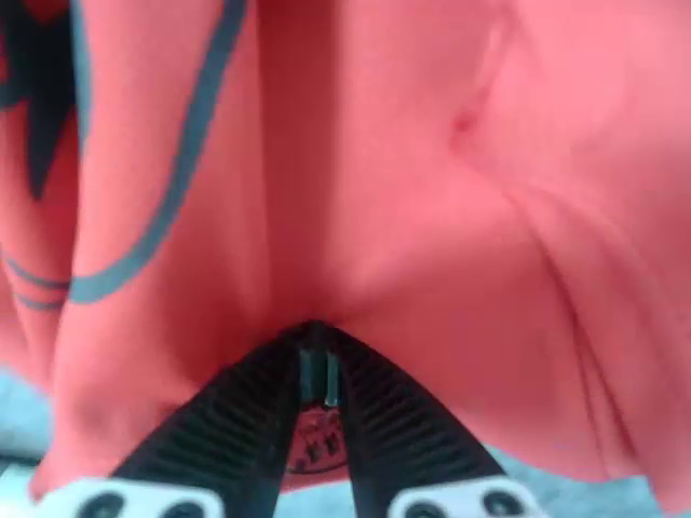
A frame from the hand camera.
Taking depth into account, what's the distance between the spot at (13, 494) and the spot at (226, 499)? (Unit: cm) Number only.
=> 22.1
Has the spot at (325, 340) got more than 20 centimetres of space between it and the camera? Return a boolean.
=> false
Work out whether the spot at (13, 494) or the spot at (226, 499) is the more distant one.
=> spot at (13, 494)
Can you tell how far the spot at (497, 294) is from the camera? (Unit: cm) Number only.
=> 12.5
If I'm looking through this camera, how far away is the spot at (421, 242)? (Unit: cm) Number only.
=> 11.9
